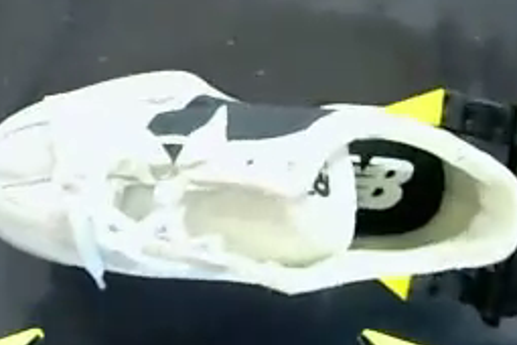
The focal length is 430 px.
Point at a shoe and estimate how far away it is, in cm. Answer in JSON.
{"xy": [151, 175], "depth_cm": 18.7}
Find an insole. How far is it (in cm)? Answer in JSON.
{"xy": [398, 177], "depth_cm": 22.1}
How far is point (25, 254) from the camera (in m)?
0.28
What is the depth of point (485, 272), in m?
0.20
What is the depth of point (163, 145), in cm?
18.7
